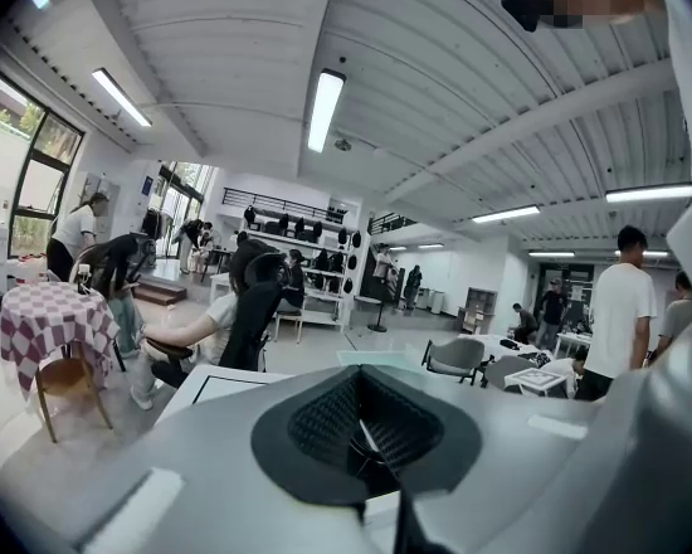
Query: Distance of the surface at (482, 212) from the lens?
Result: 10.8 ft
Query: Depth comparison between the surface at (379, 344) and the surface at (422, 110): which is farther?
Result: the surface at (379, 344)
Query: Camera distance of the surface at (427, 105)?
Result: 4.6 ft
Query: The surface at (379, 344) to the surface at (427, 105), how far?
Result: 11.0 ft
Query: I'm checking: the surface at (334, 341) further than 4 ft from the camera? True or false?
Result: true
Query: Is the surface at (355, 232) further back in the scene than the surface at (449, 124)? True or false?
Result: true
